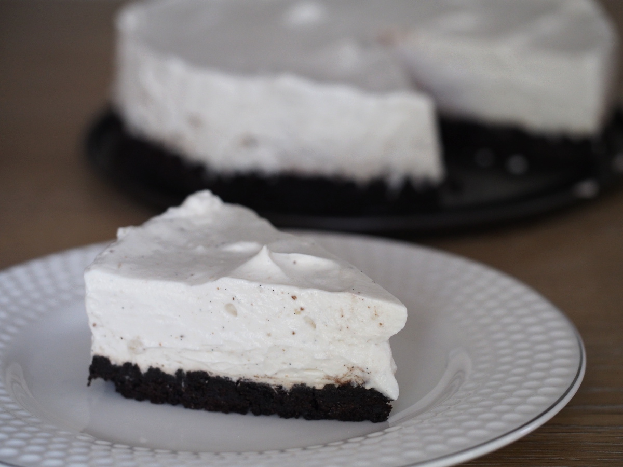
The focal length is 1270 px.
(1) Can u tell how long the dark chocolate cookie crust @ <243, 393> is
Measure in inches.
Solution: 4 in, roughly.
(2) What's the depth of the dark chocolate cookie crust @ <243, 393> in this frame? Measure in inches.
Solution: Its depth is about 16 in.
